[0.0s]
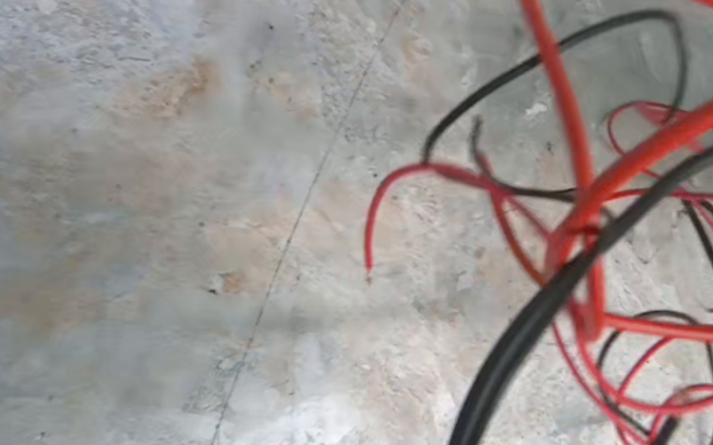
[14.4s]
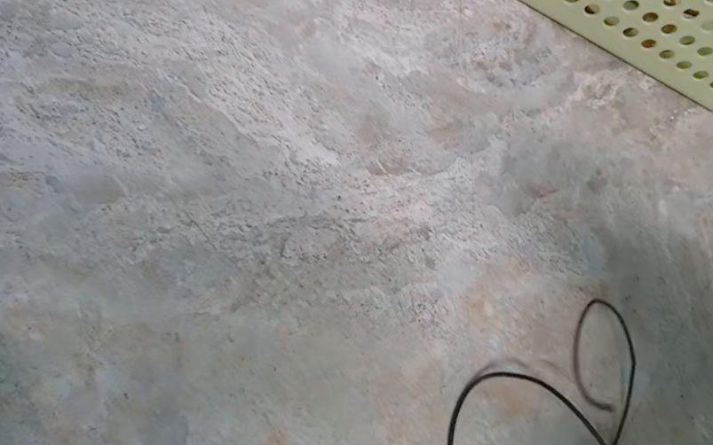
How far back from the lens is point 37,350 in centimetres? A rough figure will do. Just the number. 20
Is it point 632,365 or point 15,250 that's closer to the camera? point 15,250
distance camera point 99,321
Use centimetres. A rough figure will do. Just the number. 21
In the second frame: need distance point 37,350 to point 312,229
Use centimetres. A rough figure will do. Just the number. 10
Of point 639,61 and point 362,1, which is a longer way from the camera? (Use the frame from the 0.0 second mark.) point 639,61
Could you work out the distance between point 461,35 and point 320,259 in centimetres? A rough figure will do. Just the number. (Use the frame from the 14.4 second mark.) 15
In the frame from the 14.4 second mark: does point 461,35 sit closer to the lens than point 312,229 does no
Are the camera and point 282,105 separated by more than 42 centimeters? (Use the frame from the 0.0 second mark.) no
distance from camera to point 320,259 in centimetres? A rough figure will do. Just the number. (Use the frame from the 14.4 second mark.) 25
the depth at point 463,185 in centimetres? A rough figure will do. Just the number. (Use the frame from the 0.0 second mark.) 23
